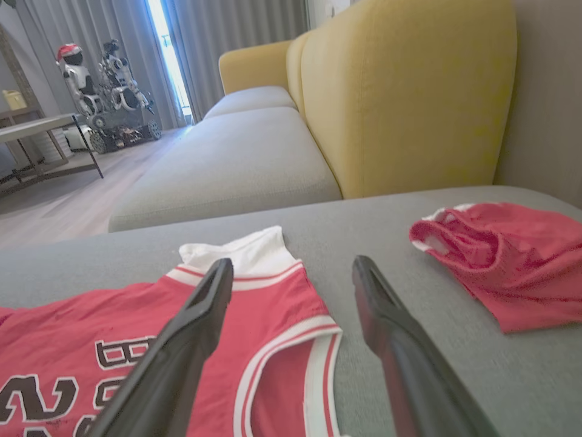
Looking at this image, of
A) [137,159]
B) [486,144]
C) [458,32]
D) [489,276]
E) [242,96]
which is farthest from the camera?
[137,159]

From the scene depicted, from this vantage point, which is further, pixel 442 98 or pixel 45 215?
pixel 45 215

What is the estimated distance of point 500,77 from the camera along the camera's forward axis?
536 mm

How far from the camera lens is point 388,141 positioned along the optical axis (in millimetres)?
584

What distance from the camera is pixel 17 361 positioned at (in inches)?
10.34

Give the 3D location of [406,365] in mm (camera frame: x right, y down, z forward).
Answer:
(27, 35, 68)

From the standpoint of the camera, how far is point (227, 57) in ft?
8.993

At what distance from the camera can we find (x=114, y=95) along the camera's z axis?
3157 mm

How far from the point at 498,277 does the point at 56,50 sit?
440.8 centimetres

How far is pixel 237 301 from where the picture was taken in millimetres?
284

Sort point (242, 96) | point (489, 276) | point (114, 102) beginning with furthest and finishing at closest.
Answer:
point (114, 102), point (242, 96), point (489, 276)

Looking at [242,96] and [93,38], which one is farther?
[93,38]

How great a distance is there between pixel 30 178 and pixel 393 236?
10.508ft

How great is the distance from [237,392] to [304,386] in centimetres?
5.0

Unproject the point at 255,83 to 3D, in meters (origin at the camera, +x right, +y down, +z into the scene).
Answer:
(-0.318, -1.203, 2.765)

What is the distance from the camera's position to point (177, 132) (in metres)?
3.496

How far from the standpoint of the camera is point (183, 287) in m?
0.301

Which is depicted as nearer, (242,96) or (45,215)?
(45,215)

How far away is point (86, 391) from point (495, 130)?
73.0cm

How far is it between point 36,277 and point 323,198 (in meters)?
0.539

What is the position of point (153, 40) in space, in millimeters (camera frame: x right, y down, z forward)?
(-1485, -1922, 3323)

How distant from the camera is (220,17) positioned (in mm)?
3307

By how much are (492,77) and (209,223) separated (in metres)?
0.550
